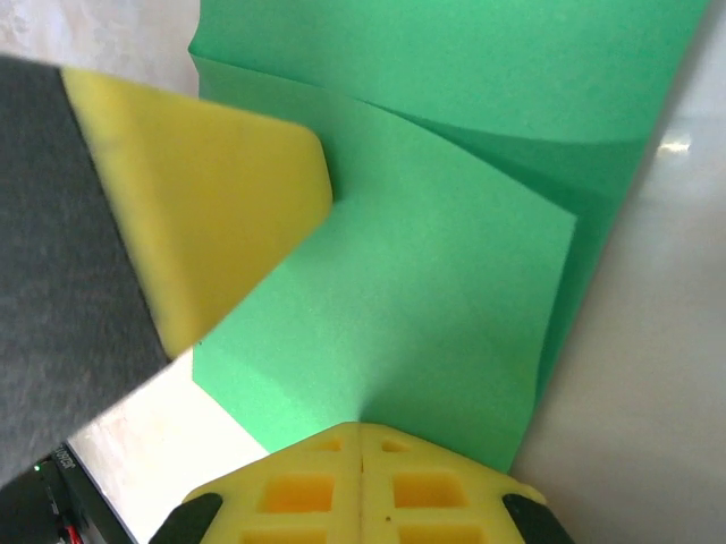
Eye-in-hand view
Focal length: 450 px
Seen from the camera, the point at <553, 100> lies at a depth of 6 centimeters.
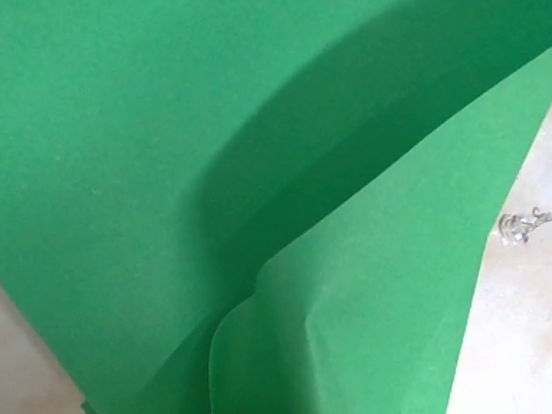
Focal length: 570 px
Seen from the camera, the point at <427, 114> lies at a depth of 10 centimeters.
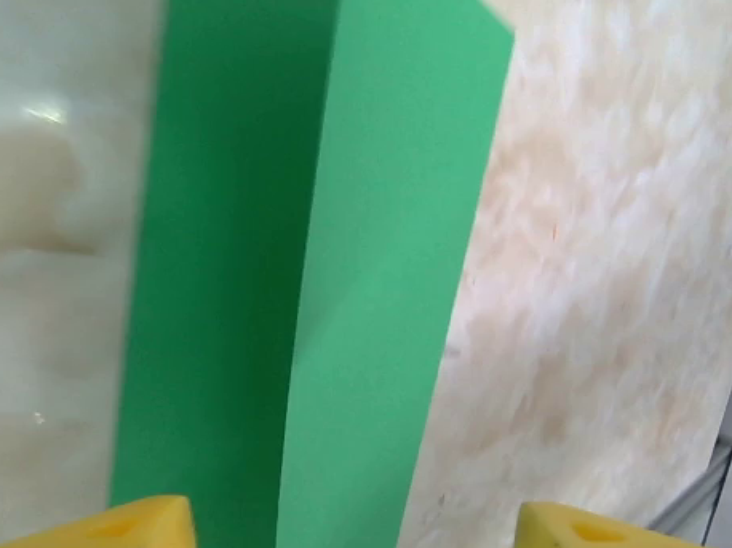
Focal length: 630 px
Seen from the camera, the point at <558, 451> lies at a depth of 33 centimeters.
